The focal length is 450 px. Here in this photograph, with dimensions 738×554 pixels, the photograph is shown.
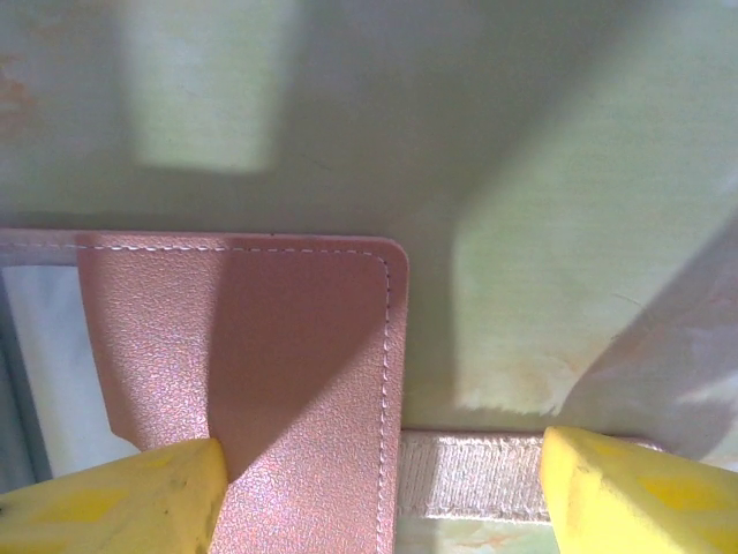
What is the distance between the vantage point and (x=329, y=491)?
0.308ft

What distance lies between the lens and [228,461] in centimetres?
9.2

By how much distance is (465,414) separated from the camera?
0.092 metres

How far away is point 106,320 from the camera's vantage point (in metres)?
0.083

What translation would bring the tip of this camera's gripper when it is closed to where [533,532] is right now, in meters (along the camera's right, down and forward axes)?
(0.035, 0.022, 0.009)

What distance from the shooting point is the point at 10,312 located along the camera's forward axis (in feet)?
0.279

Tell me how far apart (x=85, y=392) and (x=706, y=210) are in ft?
0.405

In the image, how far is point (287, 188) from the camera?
3.08 inches

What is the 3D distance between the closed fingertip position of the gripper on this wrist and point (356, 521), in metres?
0.017

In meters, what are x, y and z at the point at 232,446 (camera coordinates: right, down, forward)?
(-0.028, 0.034, 0.091)

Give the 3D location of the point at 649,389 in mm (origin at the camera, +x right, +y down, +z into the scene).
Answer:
(56, 23, 90)

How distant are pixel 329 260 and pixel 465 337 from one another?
0.100 ft

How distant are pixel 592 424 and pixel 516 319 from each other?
0.030 meters

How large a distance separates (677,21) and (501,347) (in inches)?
2.40

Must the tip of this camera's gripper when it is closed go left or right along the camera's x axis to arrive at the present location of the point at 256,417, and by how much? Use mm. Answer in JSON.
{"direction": "left", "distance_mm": 25}

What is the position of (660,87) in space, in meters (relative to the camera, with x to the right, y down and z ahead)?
(0.047, -0.031, 0.073)

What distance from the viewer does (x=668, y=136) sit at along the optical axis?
0.246 ft

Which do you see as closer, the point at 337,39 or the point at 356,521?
the point at 337,39

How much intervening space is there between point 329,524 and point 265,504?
0.047 feet

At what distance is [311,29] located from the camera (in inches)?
2.77

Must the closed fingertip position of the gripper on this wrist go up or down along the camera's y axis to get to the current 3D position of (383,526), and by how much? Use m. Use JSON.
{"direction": "down", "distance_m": 0.017}

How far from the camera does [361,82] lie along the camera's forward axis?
0.073m

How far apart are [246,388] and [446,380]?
0.039m

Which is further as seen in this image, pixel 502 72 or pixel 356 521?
pixel 356 521
